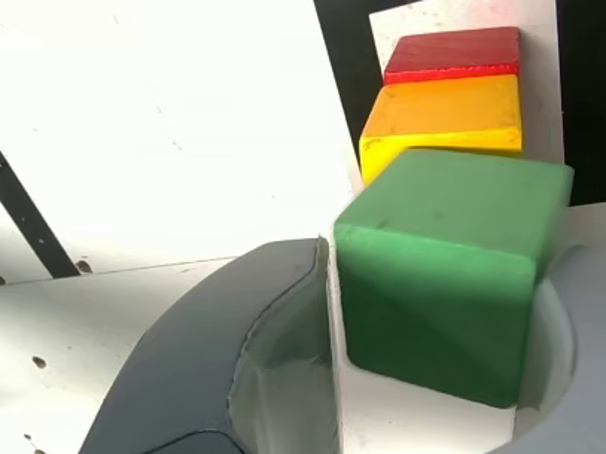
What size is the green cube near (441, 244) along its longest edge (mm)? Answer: About 53 mm
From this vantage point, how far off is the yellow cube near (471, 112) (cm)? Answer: About 15.0 cm
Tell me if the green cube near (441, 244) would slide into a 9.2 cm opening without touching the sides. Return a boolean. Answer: True
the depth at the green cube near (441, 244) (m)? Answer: About 0.103 m
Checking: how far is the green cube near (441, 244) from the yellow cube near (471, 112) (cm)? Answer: About 6.3 cm
